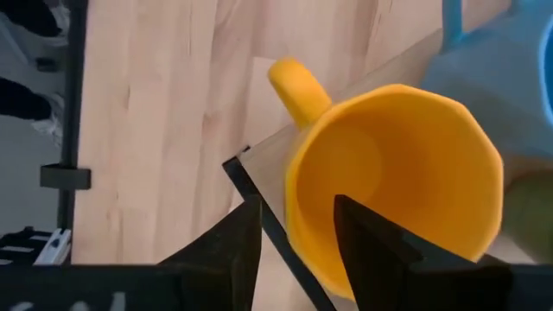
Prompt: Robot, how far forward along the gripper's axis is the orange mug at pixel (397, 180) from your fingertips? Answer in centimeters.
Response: 4.3 cm

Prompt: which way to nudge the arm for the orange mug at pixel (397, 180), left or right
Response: right

